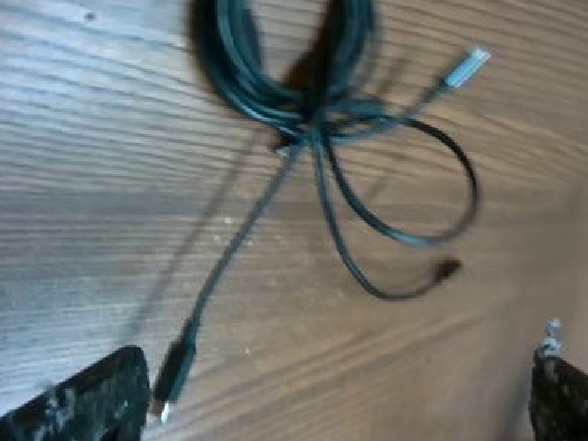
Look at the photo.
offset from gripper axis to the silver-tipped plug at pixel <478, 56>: Right: 0.09 metres, up: 0.02 metres.
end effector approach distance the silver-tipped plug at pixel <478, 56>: 0.28 metres.
